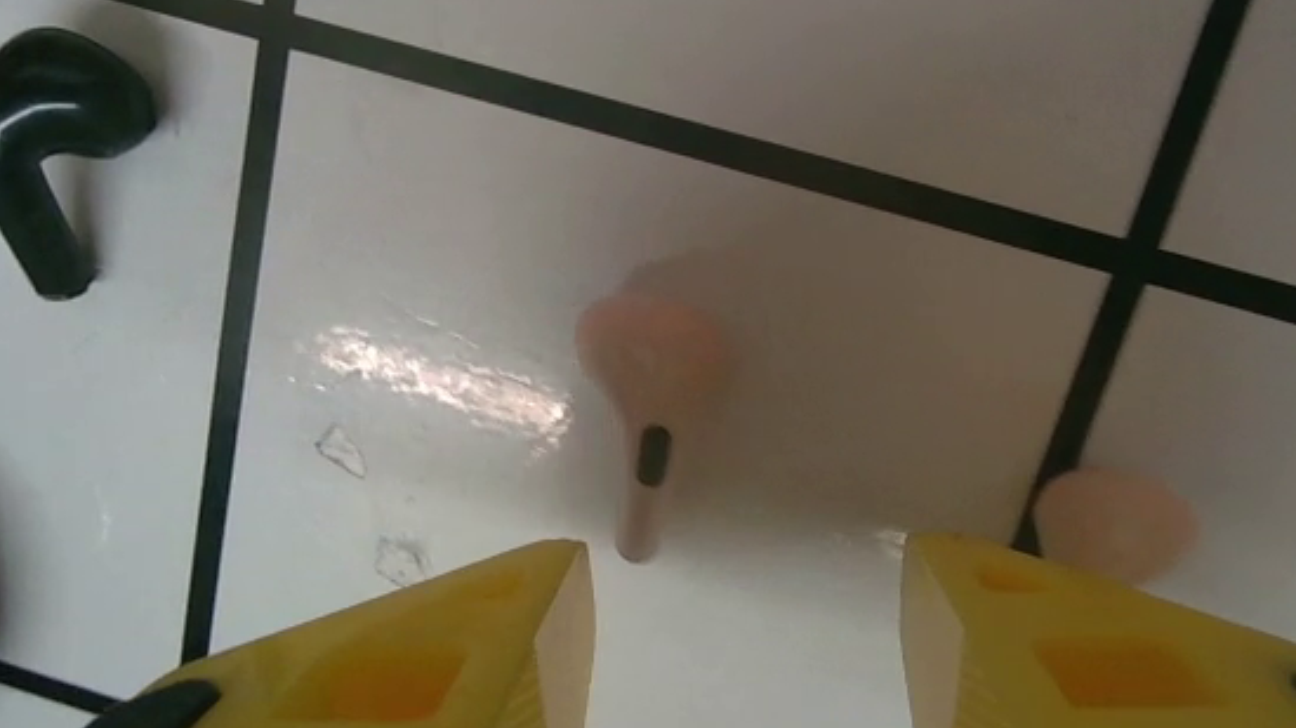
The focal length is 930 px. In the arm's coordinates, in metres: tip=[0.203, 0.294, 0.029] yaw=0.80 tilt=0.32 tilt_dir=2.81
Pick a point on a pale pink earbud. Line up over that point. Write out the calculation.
Pale pink earbud: at (649, 366)
Spot straight below the gripper: (765, 500)
Error right in the picture ≈ -0.012 m
Error up in the picture ≈ 0.019 m
Picture right, in the arm's axes = (cos(yaw), sin(yaw)) = (cos(0.80), sin(0.80)) = (0.697, 0.717)
Picture up, in the arm's axes = (-sin(yaw), cos(yaw)) = (-0.717, 0.697)
Move = error right × picture right + error up × picture up = -0.012 × (0.697, 0.717) + 0.019 × (-0.717, 0.697) = (-0.022, 0.005) m
New position = tip + move = (0.203, 0.294) + (-0.022, 0.005) = (0.181, 0.299) m
Length of the move = √((-0.022)² + 0.005²) = 0.023 m
Lined up before the move (within 0.02 m)? 0.023 ≥ 0.02, so no
